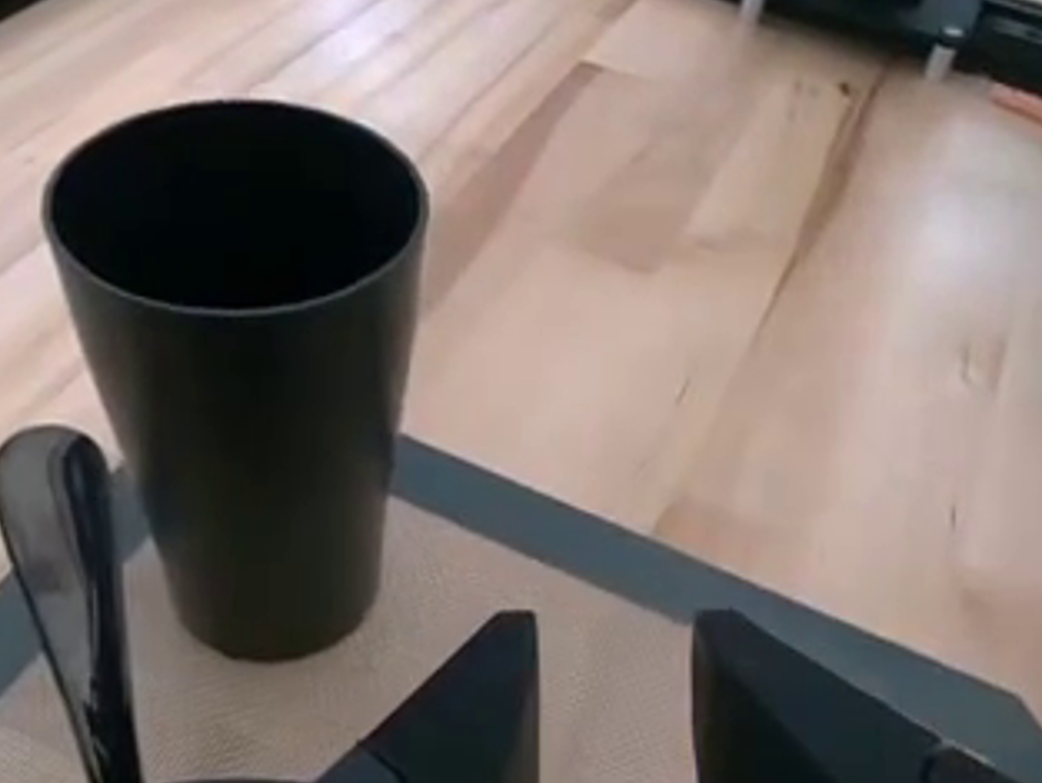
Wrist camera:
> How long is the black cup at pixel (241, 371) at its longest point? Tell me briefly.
End to end, the black cup at pixel (241, 371) spans about 5.5 inches.
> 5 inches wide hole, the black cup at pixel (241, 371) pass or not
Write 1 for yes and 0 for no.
1
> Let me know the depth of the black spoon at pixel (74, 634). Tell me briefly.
In camera coordinates, the black spoon at pixel (74, 634) has a depth of 7.3 inches.
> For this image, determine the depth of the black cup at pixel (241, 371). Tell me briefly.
The camera is separated from the black cup at pixel (241, 371) by 8.3 inches.
